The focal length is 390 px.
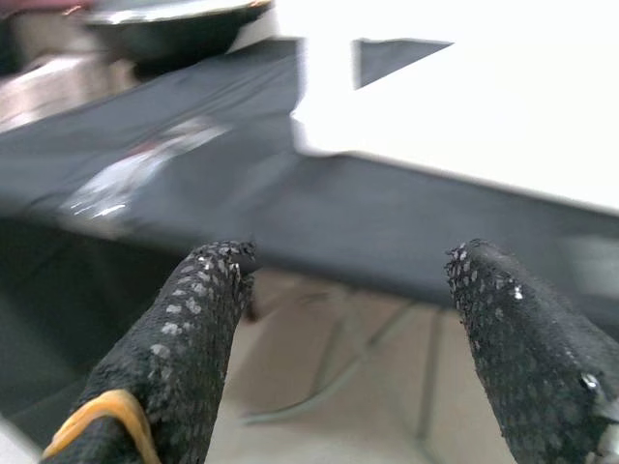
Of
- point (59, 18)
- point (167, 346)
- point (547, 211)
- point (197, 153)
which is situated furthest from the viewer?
point (59, 18)

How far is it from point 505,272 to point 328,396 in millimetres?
849

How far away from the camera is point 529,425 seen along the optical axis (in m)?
0.065

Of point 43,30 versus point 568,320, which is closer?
point 568,320

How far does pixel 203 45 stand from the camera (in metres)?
0.826

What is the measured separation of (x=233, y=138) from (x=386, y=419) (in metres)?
0.691

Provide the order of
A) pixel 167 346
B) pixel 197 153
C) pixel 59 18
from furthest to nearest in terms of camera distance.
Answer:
pixel 59 18, pixel 197 153, pixel 167 346

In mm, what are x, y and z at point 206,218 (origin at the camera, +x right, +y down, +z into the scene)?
(-74, -6, 281)

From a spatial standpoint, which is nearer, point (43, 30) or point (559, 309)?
point (559, 309)

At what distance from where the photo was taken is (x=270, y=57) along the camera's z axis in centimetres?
85.1

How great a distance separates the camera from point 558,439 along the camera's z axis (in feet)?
0.196

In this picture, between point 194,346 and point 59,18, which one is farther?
point 59,18

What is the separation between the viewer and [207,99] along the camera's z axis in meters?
0.575

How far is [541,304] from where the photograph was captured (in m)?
0.069

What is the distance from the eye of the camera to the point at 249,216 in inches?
11.03

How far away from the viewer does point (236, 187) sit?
320mm

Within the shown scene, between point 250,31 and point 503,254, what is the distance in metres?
0.923

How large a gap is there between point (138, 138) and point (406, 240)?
32.6 cm

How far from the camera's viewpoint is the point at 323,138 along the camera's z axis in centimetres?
34.1

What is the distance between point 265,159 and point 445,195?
6.42 inches

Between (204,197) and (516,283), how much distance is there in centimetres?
26.6

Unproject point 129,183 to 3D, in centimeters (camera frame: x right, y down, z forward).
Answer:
(-15.4, -3.8, 33.6)

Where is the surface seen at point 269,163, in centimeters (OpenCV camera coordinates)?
(-3.6, -5.6, 35.0)
